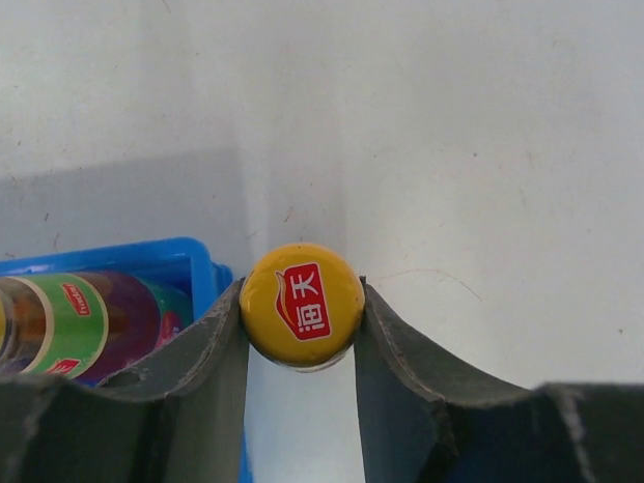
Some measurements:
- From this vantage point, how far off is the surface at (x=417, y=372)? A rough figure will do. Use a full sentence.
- From the viewpoint of this photo, the surface at (x=417, y=372) is 79 mm away.
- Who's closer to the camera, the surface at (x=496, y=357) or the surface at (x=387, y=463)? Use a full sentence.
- The nearer to the camera, of the surface at (x=496, y=357) and the surface at (x=387, y=463), is the surface at (x=387, y=463).
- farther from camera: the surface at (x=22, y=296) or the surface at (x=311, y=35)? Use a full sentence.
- Looking at the surface at (x=22, y=296) and the surface at (x=311, y=35), the one further back is the surface at (x=311, y=35).
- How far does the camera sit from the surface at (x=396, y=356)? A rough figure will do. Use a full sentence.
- In this image, the depth of the surface at (x=396, y=356) is roughly 87 mm.
